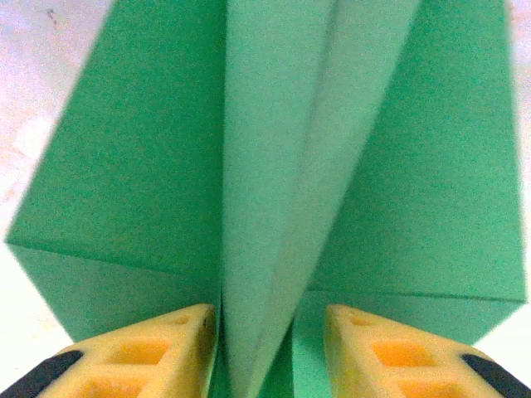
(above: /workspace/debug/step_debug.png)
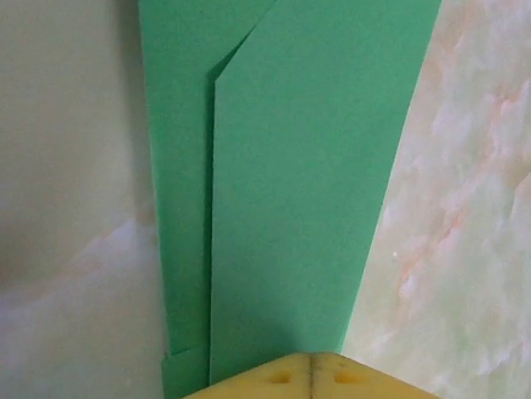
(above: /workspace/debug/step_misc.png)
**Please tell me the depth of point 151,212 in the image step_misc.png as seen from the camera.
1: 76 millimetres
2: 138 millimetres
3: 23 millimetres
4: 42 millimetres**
1

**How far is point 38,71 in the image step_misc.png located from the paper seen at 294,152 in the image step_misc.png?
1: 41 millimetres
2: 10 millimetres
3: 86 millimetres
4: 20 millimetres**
1

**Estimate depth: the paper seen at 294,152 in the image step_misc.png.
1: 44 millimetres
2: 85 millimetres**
2

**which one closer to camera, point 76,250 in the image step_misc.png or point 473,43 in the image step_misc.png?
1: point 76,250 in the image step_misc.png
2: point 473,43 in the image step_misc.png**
1

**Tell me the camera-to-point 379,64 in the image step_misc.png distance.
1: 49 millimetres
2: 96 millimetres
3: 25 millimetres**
2

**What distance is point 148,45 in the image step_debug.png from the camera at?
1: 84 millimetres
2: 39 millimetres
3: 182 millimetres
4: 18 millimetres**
1

